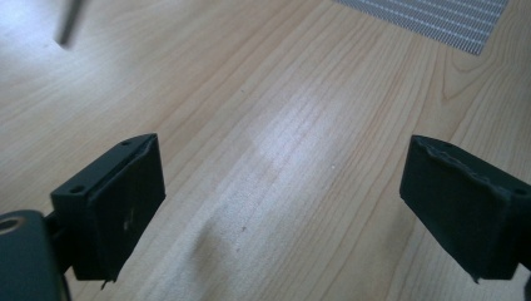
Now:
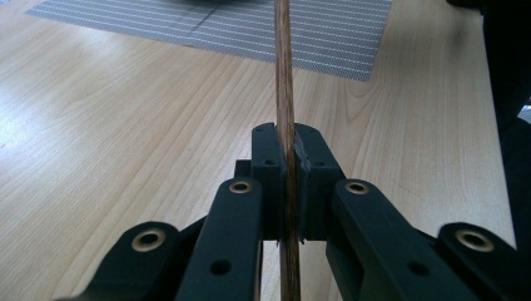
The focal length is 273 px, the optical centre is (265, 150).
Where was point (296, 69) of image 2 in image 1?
[386, 23]
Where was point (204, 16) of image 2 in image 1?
out of view
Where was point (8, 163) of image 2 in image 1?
[48, 65]
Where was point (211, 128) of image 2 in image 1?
[272, 72]
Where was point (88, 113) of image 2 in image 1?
[137, 28]
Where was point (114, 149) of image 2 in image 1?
[159, 74]
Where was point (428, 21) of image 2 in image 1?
out of view
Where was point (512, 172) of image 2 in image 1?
out of view
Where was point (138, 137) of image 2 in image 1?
[188, 65]
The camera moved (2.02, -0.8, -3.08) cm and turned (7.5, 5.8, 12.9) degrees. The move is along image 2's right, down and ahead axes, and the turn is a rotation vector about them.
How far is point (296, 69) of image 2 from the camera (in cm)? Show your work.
Same point in image 1: (386, 23)
Lens distortion: small
Without the rotation = (386, 23) rotated by (-7.5, -5.8, -12.9) degrees = (325, 49)
Parallax in x = 325 - 296 = 29 px
Pixels from centre = 325 - 265 = 60 px
Depth = (focal length * move right - pixels from centre * move ahead) / parallax = (273 * 2.02 - 60 * (-3.08)) / 29 = (551.46 - (-184.8)) / 29 = 736.26 / 29 = 25.4 cm
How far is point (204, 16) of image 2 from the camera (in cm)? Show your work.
Same point in image 1: out of view, so can't triangulate
Depth by eye ~ 31.6 cm
